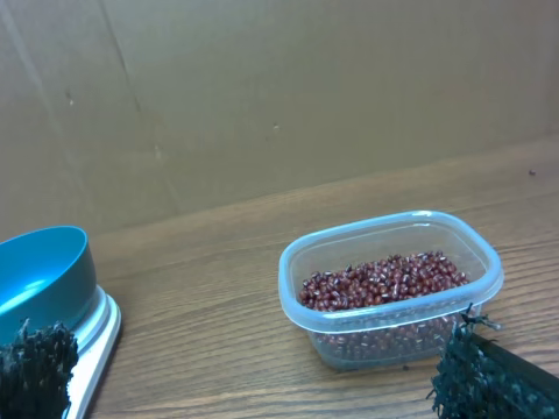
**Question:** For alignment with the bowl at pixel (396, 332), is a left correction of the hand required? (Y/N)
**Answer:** N

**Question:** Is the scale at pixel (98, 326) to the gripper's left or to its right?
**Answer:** Left.

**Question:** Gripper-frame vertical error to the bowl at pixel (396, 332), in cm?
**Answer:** You'd move 11.6 cm down.

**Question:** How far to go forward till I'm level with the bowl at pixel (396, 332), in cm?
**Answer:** That'd be 13.0 cm.

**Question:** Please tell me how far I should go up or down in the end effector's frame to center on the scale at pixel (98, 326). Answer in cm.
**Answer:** Go 18.7 cm down.

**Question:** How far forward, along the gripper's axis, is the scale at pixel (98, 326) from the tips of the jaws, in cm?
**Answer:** That'd be 21.3 cm.

